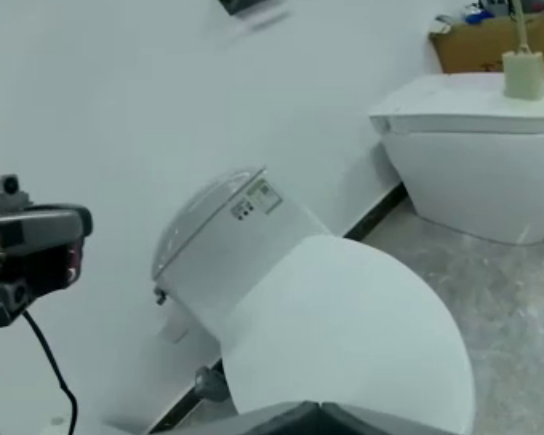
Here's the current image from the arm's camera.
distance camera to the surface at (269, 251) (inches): 23.3
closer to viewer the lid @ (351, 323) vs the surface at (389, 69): lid @ (351, 323)
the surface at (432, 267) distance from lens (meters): 0.738
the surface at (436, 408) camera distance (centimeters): 16.2
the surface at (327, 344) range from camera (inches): 11.8
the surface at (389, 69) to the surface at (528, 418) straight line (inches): 52.5
